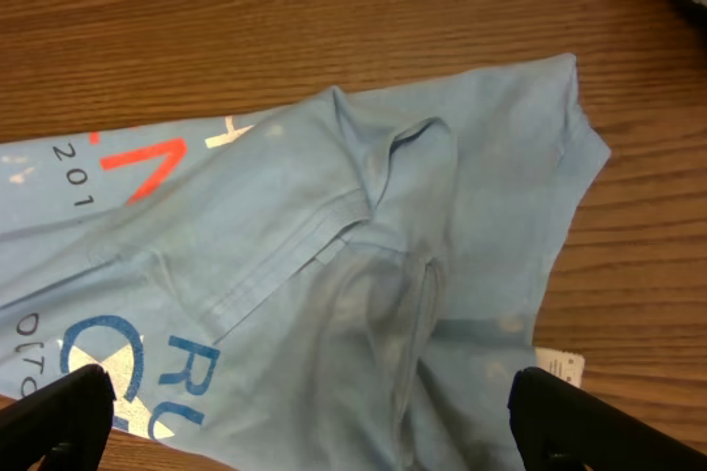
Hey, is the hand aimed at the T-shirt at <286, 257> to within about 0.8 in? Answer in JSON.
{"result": false}
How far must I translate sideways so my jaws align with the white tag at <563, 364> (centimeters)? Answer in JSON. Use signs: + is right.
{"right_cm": 12.3}
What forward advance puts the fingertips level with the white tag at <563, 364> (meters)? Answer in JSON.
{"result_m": 0.089}
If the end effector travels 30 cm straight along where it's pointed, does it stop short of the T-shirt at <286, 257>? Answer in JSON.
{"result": false}
